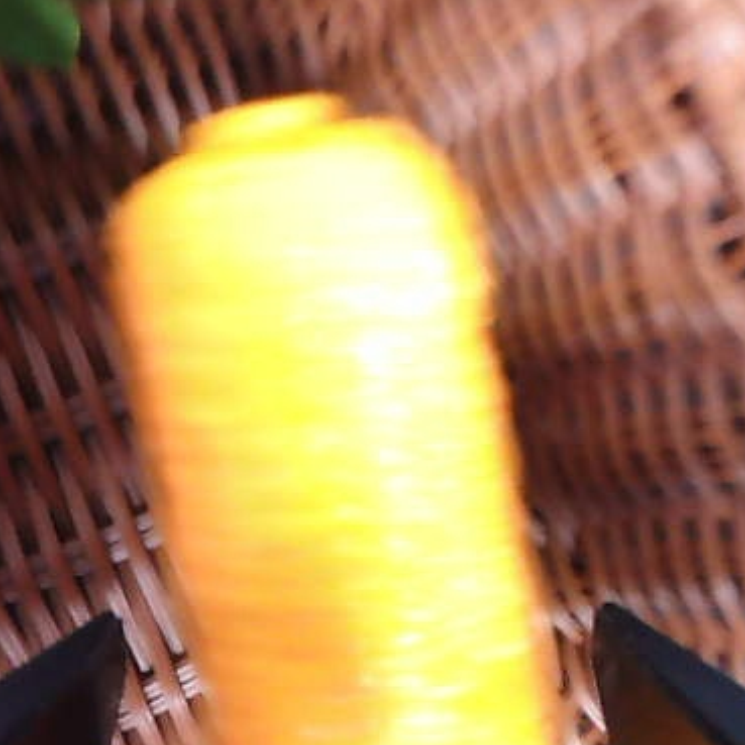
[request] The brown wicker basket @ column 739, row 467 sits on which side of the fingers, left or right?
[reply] right
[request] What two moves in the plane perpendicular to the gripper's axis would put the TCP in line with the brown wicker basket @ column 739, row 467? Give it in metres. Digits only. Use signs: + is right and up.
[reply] (0.049, 0.021)
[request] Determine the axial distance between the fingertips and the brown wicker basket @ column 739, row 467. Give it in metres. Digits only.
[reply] 0.007
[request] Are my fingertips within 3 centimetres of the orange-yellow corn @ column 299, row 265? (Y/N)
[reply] N.
